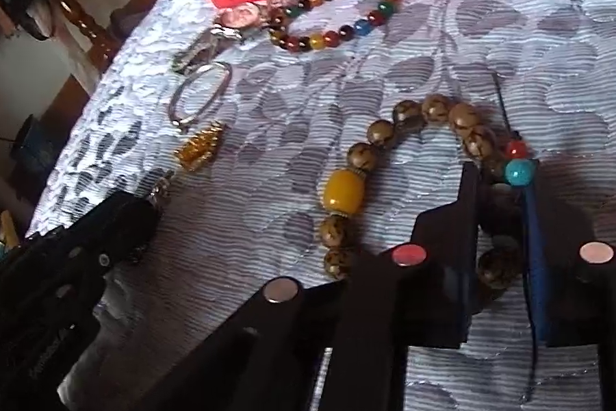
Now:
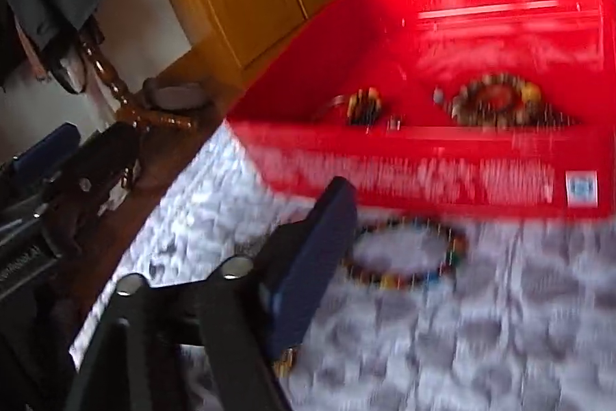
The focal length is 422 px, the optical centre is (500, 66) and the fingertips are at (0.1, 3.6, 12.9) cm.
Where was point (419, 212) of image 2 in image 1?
out of view
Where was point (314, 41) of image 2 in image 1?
out of view
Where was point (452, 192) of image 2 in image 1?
out of view
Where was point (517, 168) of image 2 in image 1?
out of view
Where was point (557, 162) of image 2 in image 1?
out of view
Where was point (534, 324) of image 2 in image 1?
[471, 55]
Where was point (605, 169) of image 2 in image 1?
out of view
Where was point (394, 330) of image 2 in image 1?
[320, 85]
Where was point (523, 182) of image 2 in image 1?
out of view
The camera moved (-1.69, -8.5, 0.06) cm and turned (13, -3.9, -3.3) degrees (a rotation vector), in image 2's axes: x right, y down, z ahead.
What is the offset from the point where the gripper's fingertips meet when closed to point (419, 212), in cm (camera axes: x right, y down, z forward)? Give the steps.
In image 1: out of view, so can't triangulate
Estimated depth ≈ 22.9 cm
Right of the camera ≈ -4.7 cm
Down from the camera ≈ 8.4 cm
Offset = (right, down, depth) − fingertips = (-4.7, 8.4, 22.9) − (0.1, 3.6, 12.9) = (-4.8, 4.8, 10.0) cm
Would closing now pinch that exact spot? no
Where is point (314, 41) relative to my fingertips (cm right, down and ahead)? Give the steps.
In image 1: out of view, so can't triangulate
Estimated depth ≈ 33.2 cm
Right of the camera ≈ -15.7 cm
Down from the camera ≈ -2.1 cm
Offset = (right, down, depth) − fingertips = (-15.7, -2.1, 33.2) − (0.1, 3.6, 12.9) = (-15.8, -5.7, 20.3) cm
Would closing now pinch that exact spot? no
